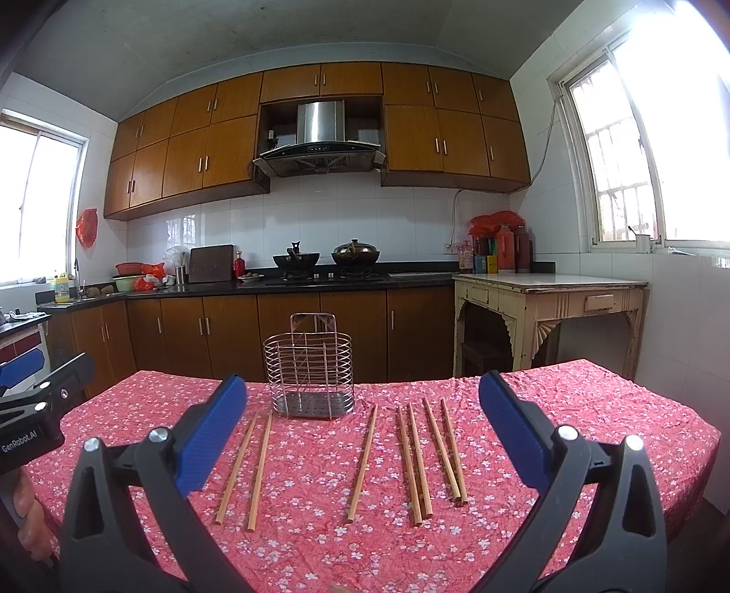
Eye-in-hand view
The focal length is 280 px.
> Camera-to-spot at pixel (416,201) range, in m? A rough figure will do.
2.0m.
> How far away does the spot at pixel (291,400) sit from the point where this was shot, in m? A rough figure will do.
0.4m.
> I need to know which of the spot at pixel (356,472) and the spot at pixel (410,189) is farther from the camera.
The spot at pixel (410,189).
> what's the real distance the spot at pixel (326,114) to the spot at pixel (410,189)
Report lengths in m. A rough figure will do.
0.8m.
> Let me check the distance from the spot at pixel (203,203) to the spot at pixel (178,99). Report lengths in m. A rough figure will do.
1.0m.
